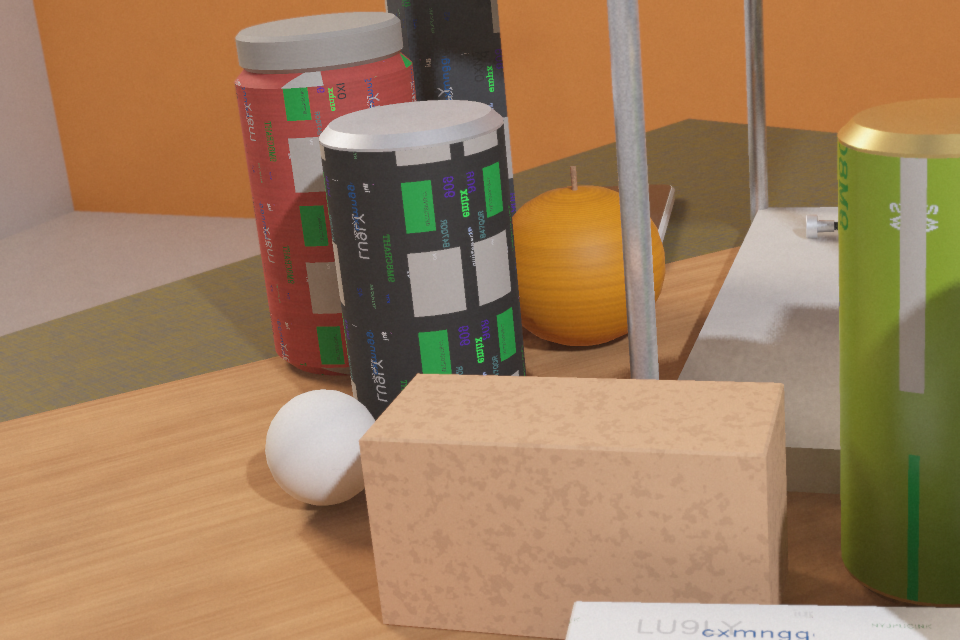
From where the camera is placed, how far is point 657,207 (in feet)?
2.54

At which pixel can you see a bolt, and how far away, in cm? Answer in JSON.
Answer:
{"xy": [819, 226], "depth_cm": 66.1}

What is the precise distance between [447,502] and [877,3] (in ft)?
9.85

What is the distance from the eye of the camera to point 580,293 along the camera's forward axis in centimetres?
56.7

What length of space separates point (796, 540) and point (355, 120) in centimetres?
21.0

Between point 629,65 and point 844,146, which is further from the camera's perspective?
point 629,65

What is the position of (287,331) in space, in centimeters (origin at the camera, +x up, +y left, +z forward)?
(-0.5, 8.3, 59.5)

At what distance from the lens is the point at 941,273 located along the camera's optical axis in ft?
1.13

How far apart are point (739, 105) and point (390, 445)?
3103 mm

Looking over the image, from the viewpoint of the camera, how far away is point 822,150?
0.90 metres

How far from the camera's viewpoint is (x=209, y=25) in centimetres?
398.4

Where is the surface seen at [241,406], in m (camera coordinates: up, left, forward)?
(-0.036, 0.099, 0.574)

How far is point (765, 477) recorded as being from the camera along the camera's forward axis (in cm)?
35.0

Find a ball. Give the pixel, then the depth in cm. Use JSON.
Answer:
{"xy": [318, 447], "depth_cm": 45.7}

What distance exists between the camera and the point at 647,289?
445 mm

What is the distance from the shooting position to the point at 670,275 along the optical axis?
0.68m

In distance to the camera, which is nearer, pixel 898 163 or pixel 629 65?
pixel 898 163

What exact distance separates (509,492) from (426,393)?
49 mm

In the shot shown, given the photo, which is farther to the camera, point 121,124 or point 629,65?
point 121,124
